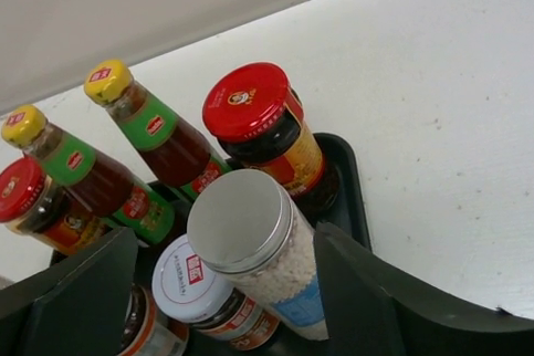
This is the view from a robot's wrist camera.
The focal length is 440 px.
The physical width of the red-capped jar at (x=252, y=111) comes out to 5.3 centimeters.
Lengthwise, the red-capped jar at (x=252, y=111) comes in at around 13.1 centimeters.
